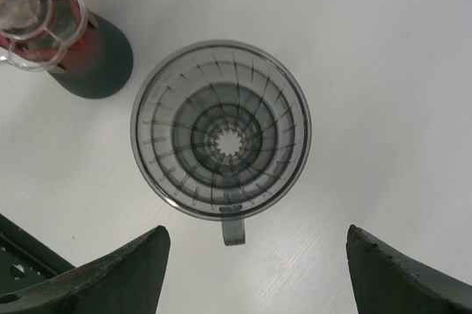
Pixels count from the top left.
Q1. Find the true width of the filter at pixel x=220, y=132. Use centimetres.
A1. Around 10.5 centimetres, I'd say.

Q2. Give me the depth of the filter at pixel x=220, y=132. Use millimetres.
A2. It's roughly 256 millimetres from the lens.

